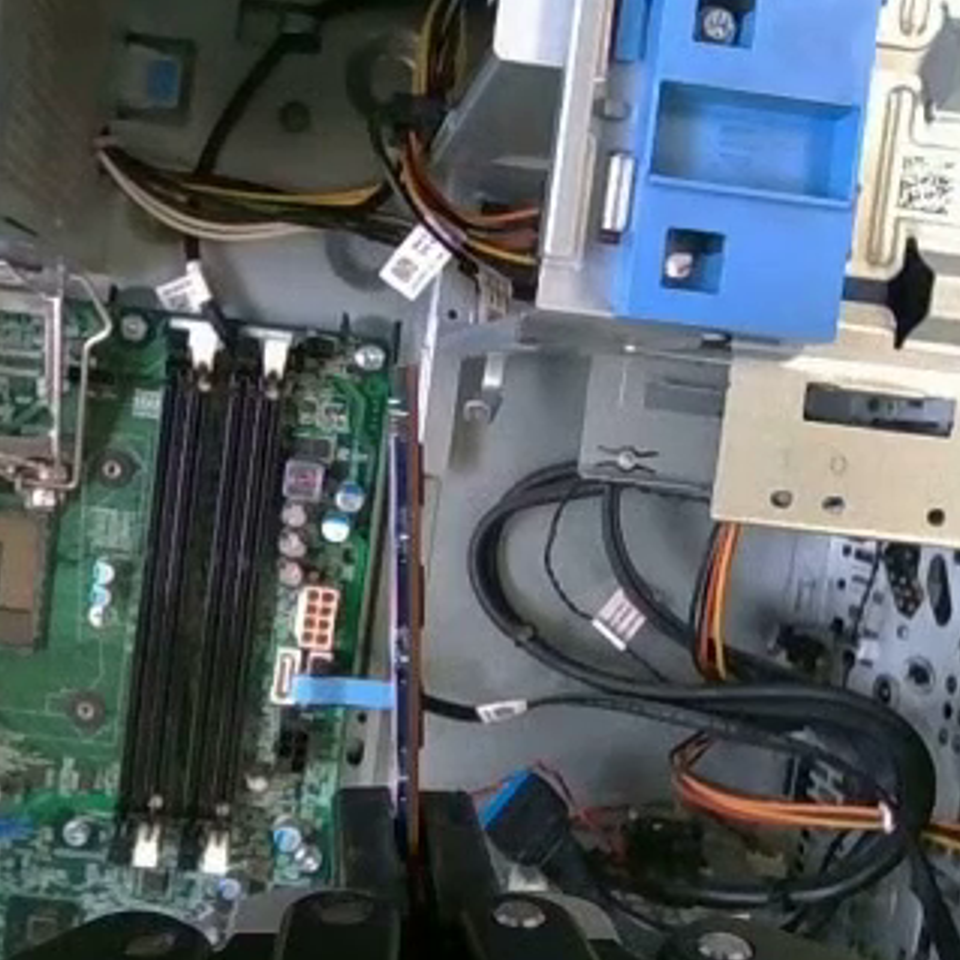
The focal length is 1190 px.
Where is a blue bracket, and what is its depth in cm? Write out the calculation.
Position in the image: (750, 85)
Edge pixels: (610, 79), (861, 112)
Size in pixels = √((861 - 610)² + (112 - 79)²) = 253 px
True size ≈ 4.5 cm
Distance = focal length × true size / size in pixels = 1190 × 4.5 / 253 = 21.2 cm
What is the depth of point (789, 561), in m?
0.389
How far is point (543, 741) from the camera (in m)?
0.386
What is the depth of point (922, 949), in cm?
31.0
